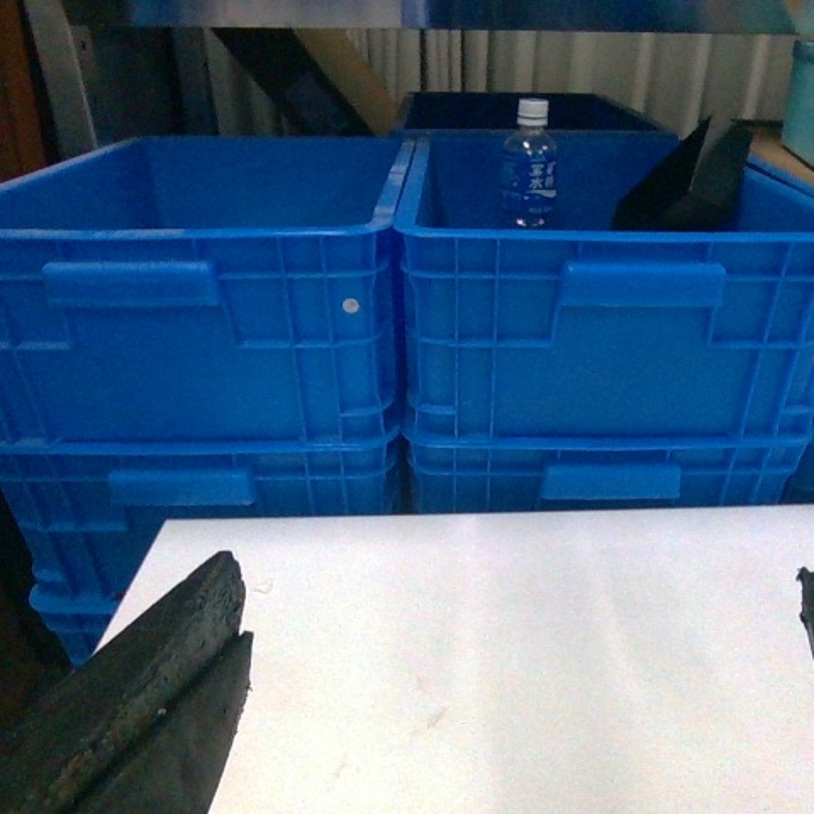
Looking at this frame, should the TCP go left to align with the blue crate seen at column 570, row 329? True or false?

false

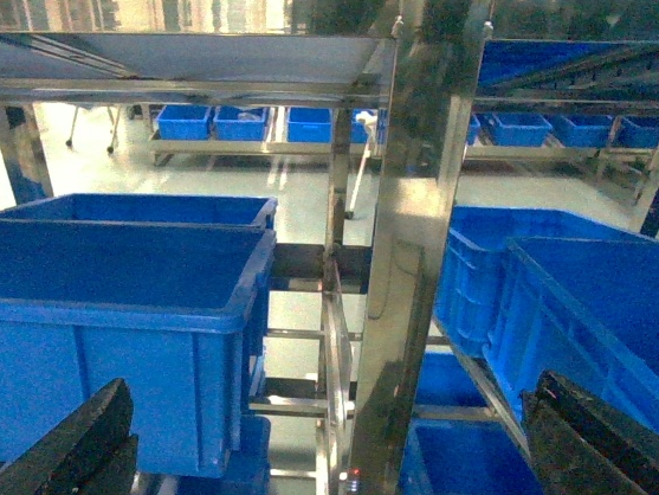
Looking at this frame, should the TCP go left to align with the blue crate seen at column 97, row 319? True or false?

true

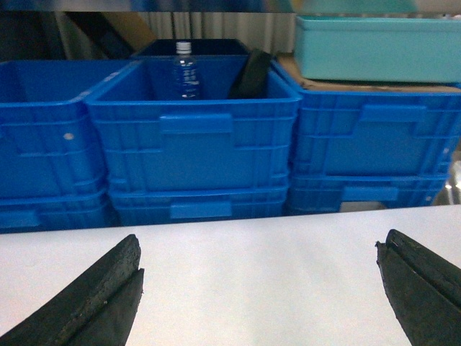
Looking at this frame, should the TCP go left to align with the blue crate seen at column 166, row 143? True or false?

true

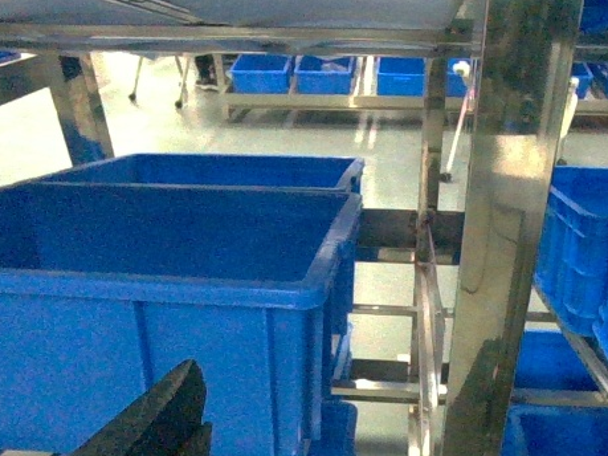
Looking at this frame, should the TCP go left to align with the blue crate seen at column 72, row 316? True or false?

true

